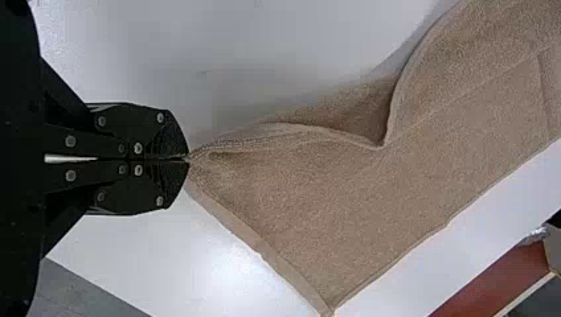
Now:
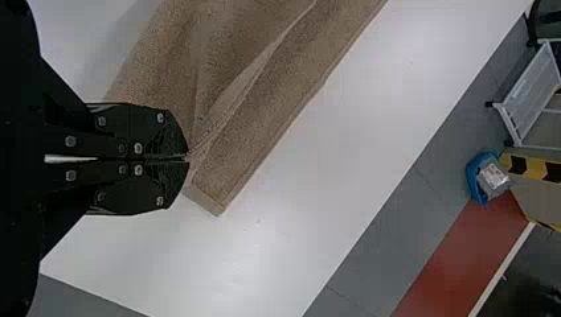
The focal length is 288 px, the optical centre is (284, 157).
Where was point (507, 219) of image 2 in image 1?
[528, 265]
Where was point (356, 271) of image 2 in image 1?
hidden
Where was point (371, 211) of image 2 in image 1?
[439, 301]
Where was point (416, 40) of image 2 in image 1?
[536, 161]
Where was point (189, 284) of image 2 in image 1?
out of view
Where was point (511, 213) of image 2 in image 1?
[534, 259]
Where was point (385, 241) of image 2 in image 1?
hidden
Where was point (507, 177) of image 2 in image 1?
[544, 229]
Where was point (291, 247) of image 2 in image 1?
out of view
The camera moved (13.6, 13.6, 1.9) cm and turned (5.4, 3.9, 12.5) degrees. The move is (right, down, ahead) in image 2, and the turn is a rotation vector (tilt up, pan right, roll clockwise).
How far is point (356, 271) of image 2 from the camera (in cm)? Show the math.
Match in image 1: hidden, so can't triangulate
Estimated depth ≈ 160.4 cm
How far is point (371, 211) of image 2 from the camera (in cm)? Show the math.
Match in image 1: (439, 301)
Lens distortion: small
Corrected for the turn = (439, 301) rotated by (-5.4, -3.9, -12.5) degrees = (451, 294)
Shift in y = 294 - 211 = 83 px
Pixels from centre = 294 - 157 = 137 px
Depth = (focal length * move down - pixels from centre * move ahead) / shift = (288 * 13.6 - 137 * 1.9) / 83 = (3916.8 - 260.3) / 83 = 3656.5 / 83 = 44.1 cm
